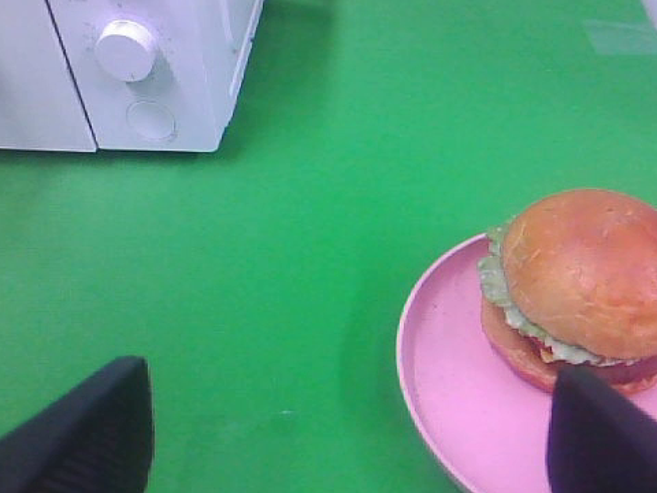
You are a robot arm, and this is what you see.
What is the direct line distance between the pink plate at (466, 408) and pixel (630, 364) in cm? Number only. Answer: 9.0
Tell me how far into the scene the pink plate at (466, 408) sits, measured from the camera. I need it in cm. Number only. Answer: 37.7
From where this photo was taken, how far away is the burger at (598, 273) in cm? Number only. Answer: 33.6
